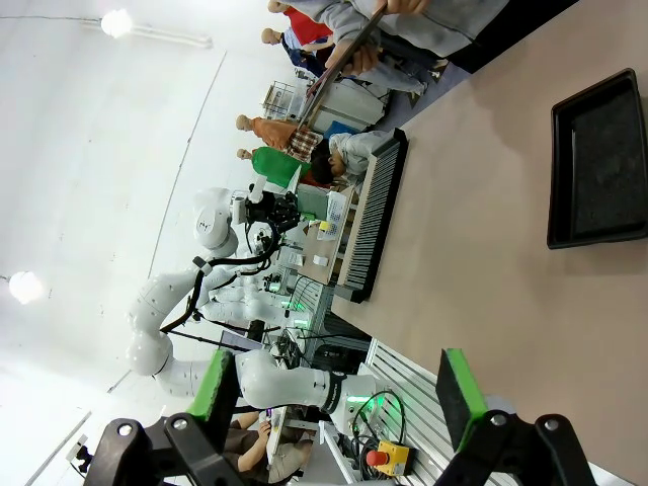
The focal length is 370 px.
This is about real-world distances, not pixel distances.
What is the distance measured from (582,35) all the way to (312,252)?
7.484ft

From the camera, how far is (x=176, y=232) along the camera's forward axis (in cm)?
526.7

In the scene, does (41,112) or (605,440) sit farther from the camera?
(41,112)

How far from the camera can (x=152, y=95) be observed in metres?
5.039

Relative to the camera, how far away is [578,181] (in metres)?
0.343

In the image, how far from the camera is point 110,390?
13.672 ft

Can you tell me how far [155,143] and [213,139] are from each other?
0.933 m

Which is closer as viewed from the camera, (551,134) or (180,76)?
(551,134)

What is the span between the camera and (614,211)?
0.939ft

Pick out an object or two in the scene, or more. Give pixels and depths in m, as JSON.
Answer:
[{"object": "tray", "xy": [598, 161], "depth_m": 0.314}]

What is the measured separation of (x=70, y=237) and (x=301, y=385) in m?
5.395

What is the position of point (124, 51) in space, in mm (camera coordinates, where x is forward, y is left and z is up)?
(4802, 3415, 3386)

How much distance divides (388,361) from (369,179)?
1.941 ft

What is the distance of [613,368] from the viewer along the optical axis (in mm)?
253

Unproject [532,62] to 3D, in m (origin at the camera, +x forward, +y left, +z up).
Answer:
(0.475, -0.339, 0.313)

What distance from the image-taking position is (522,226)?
1.467 ft

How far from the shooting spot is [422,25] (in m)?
0.712

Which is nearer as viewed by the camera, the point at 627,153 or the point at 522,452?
the point at 522,452
